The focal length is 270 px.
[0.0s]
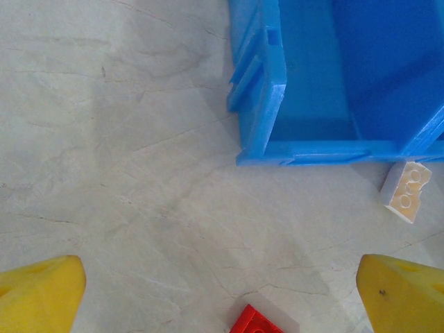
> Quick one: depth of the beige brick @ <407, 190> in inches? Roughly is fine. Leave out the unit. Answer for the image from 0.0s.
11
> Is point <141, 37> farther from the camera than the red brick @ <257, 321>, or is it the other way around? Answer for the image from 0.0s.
point <141, 37>
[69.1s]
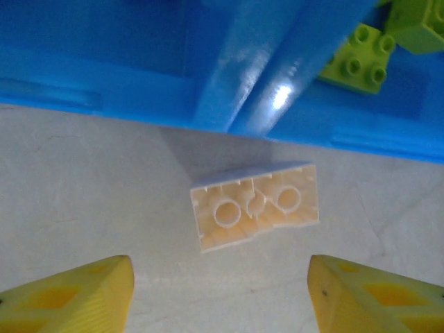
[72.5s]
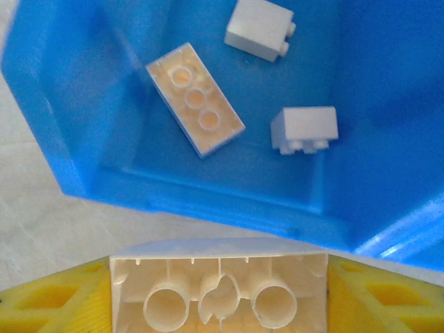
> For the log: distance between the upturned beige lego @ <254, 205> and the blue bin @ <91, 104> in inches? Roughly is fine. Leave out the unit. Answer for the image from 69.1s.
3
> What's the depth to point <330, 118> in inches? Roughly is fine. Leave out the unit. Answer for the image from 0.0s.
12
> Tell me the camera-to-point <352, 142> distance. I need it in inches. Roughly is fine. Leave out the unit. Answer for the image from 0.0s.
9
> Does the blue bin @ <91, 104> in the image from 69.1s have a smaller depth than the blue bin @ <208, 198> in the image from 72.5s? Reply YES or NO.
YES
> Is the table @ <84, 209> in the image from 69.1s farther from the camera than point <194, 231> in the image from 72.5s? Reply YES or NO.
NO
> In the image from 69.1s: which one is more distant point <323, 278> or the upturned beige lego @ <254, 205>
upturned beige lego @ <254, 205>
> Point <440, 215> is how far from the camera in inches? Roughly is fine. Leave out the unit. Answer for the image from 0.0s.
12
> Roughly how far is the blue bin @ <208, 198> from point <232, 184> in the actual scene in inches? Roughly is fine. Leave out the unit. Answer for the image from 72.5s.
2
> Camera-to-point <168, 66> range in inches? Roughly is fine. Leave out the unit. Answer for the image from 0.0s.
11
